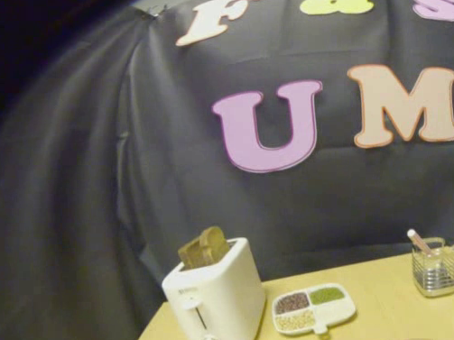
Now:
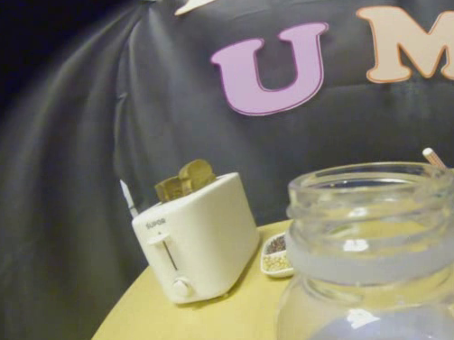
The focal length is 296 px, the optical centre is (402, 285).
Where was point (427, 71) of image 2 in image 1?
[406, 134]
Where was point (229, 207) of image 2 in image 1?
[244, 273]
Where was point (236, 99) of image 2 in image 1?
[237, 155]
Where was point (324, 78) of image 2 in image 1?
[317, 140]
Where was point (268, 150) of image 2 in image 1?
[266, 205]
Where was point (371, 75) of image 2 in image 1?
[358, 139]
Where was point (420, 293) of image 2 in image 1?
out of view
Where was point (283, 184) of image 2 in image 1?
[278, 240]
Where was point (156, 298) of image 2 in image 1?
out of view
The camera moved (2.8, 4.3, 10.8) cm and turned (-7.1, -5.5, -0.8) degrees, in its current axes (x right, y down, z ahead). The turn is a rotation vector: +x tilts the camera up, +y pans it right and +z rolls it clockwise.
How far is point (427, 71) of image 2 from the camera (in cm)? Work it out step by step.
Same point in image 1: (406, 134)
Lens distortion: too large to triangulate
Depth by eye ≈ 54.3 cm
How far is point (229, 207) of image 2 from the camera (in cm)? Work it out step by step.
Same point in image 1: (244, 273)
Lens distortion: too large to triangulate
Depth by eye ≈ 36.4 cm
